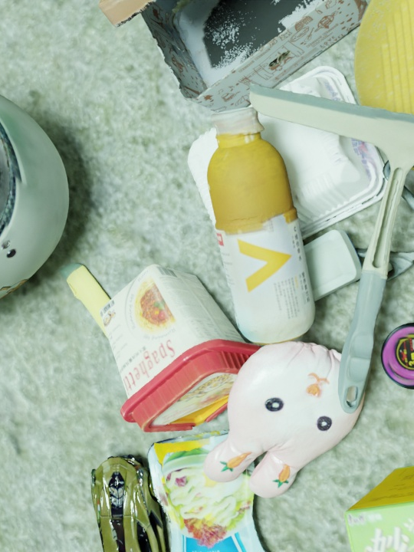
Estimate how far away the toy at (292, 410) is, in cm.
61.6
